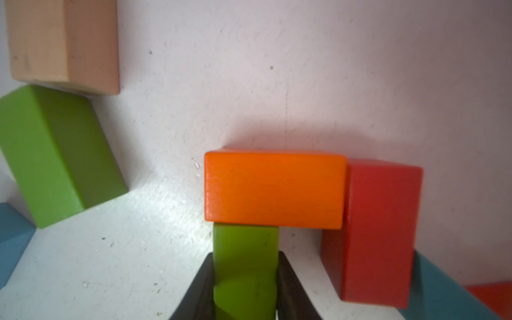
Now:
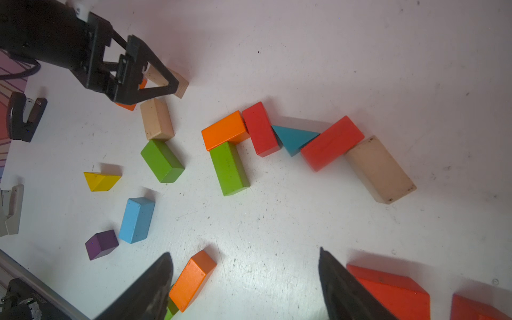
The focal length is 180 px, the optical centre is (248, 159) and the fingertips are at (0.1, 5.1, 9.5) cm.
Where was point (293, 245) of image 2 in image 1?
out of view
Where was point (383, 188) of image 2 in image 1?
out of view
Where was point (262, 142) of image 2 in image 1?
[370, 278]
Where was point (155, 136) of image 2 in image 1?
[46, 81]
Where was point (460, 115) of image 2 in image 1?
out of view
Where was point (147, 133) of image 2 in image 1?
[16, 62]
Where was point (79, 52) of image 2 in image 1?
out of view
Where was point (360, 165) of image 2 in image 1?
out of view
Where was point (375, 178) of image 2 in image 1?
out of view
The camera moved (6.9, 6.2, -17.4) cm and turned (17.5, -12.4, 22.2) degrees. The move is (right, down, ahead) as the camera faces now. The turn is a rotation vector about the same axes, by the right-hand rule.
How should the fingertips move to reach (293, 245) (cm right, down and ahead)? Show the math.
In image 1: out of view, so can't triangulate
Estimated depth ≈ 22.4 cm
Right of the camera ≈ 5.6 cm
Down from the camera ≈ 10.0 cm
Offset = (right, down, depth) - fingertips = (5.6, 10.0, 22.4) - (0.1, 5.1, 9.5) = (5.5, 4.9, 12.9) cm
Is that point where the fingertips would close? no
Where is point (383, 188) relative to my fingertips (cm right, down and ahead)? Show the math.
In image 1: out of view, so can't triangulate
Estimated depth ≈ 17.6 cm
Right of the camera ≈ 13.3 cm
Down from the camera ≈ 2.7 cm
Offset = (right, down, depth) - fingertips = (13.3, 2.7, 17.6) - (0.1, 5.1, 9.5) = (13.2, -2.4, 8.1) cm
Is that point where the fingertips would close? no
